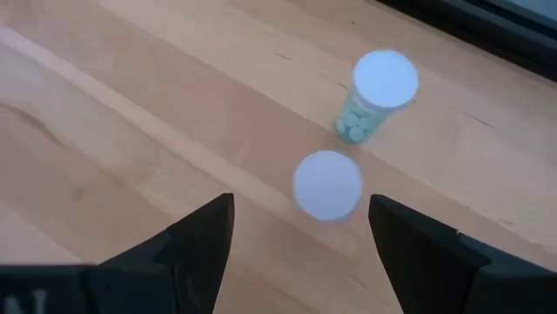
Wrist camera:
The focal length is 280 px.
how far away is the white cap located at column 327, row 174 from the camera in this shot
(in centimeters) 10.8
What's the white cap located at column 327, row 174's width, in centimeters? 2.6
